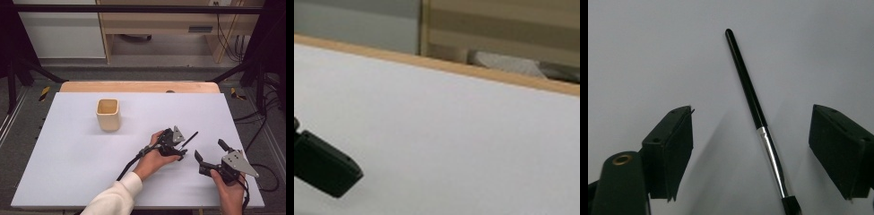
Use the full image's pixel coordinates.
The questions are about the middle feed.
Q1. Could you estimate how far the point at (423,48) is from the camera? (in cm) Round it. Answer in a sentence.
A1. In this image, the depth of the point at (423,48) is roughly 161 centimeters.

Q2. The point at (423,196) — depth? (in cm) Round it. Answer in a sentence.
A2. Measured from the camera, the point at (423,196) is 26 centimeters away.

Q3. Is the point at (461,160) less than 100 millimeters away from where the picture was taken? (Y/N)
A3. N

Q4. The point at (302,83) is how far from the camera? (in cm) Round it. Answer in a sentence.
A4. Relative to the camera, the point at (302,83) sits at a depth of 42 centimeters.

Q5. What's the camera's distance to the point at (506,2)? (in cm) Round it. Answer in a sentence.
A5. The point at (506,2) lies at roughly 144 centimeters from the camera.

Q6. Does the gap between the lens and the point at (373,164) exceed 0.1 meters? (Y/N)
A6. Y

